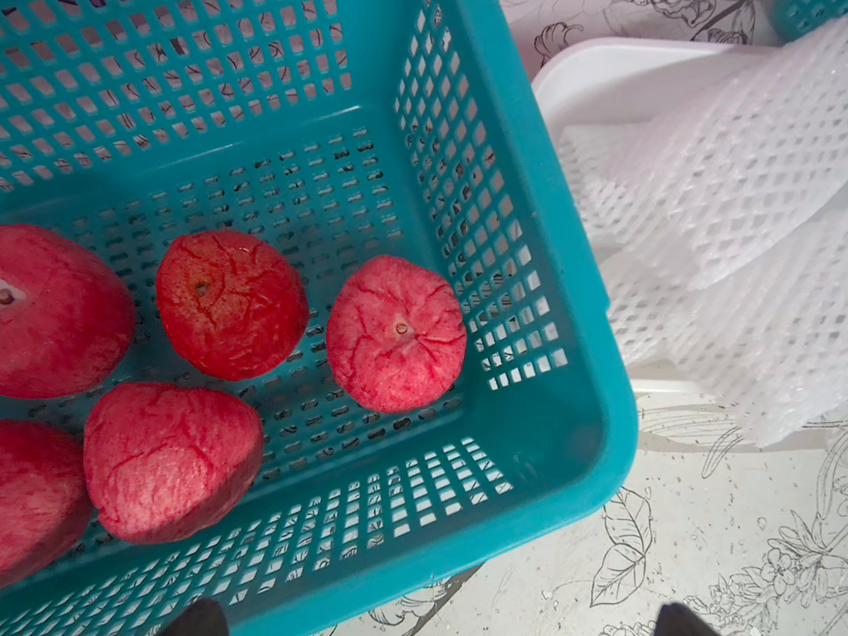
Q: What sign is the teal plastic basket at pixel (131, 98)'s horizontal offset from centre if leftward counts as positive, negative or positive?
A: positive
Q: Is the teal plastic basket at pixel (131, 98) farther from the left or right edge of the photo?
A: right
